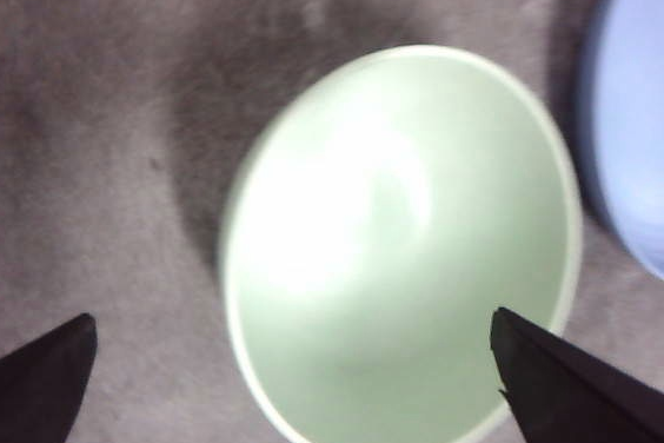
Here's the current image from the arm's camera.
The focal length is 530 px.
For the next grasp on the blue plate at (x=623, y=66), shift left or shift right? right
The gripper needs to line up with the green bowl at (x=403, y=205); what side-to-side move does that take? right: 4.4 cm
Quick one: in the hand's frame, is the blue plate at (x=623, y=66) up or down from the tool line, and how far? up: 3.8 cm
